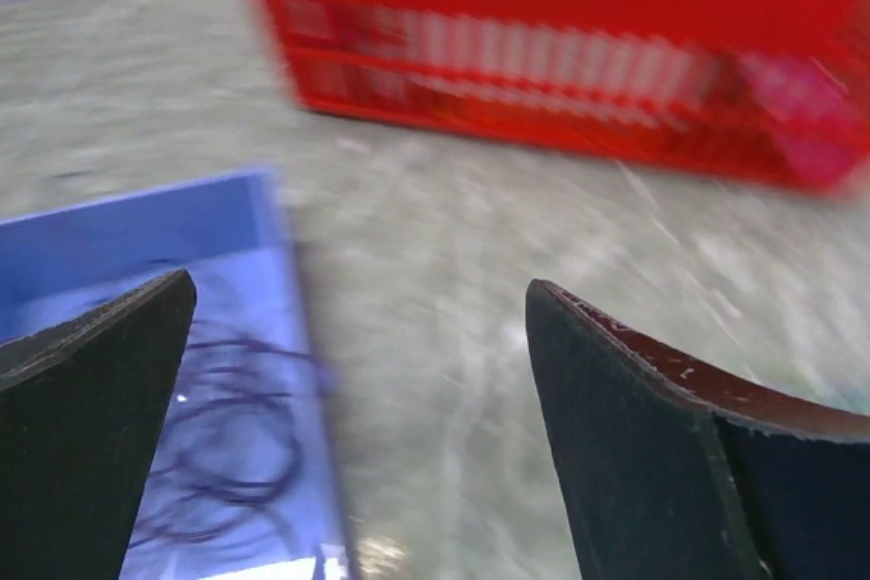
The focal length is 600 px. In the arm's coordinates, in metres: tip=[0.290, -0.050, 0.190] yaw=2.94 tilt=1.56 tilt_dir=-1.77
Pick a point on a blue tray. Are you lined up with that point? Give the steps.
Blue tray: pixel (246, 420)
Where the gripper would land if lowered straight down: (390, 489)
Offset right in the image ≈ -0.075 m
Offset up in the image ≈ 0.032 m
Image right, in the arm's axes = (cos(yaw), sin(yaw)) = (cos(2.94), sin(2.94)) = (-0.980, 0.200)
Image up, in the arm's axes = (-sin(yaw), cos(yaw)) = (-0.200, -0.980)
Move = offset right * image right + offset up * image up = -0.075 * (-0.980, 0.200) + 0.032 * (-0.200, -0.980) = (0.067, -0.046) m
Target = tip + move = (0.290, -0.050) + (0.067, -0.046) = (0.357, -0.096) m
Length of the move = sqrt(0.067^2 + (-0.046)^2) = 0.081 m
Lined up (within 0.02 m)? 0.081 >= 0.02, so no
